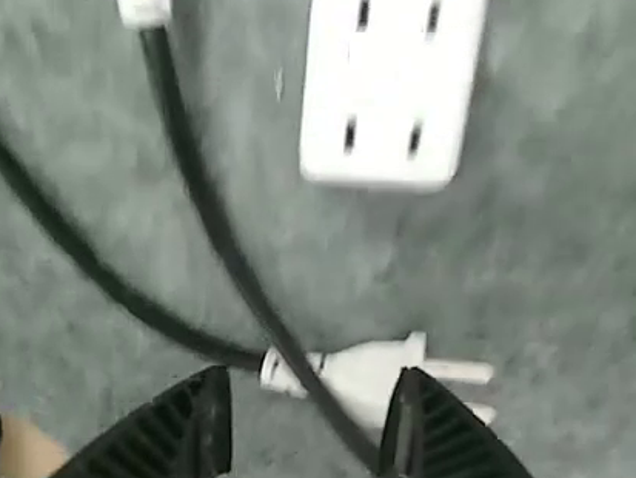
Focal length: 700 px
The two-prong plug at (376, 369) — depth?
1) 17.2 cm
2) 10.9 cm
1
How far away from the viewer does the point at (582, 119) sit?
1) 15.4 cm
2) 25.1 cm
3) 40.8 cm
1
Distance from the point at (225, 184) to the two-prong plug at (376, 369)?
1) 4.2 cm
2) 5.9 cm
2
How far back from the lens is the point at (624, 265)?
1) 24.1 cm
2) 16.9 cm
2
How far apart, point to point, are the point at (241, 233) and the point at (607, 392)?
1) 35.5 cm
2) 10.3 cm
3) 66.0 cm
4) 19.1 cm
2
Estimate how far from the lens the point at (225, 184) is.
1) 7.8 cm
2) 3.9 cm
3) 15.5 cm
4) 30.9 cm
3
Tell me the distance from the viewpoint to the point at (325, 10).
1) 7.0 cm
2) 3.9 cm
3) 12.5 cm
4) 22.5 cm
3
